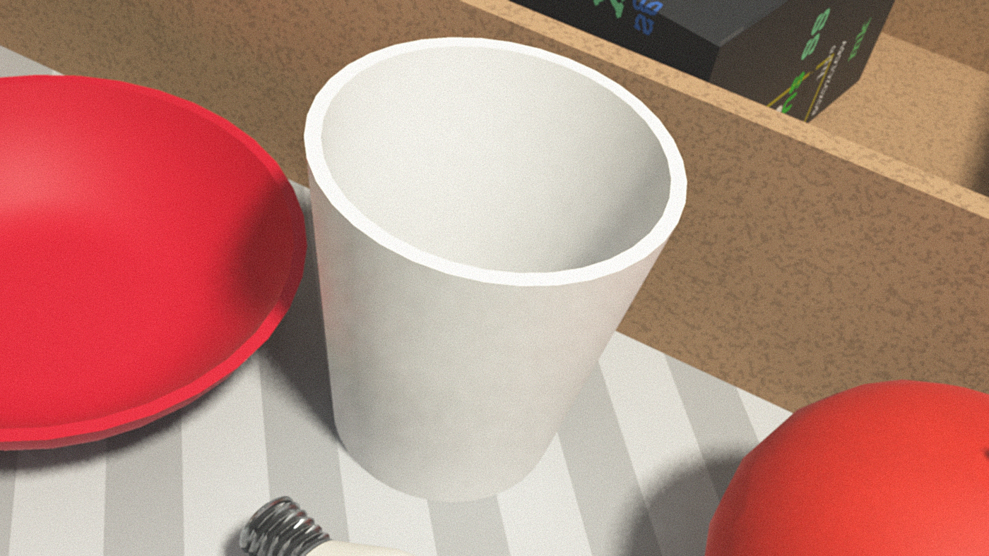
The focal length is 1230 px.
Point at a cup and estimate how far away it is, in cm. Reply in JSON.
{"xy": [487, 197], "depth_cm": 28.1}
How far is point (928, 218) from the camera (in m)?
0.26
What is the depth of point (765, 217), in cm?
27.7
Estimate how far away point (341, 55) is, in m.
0.30
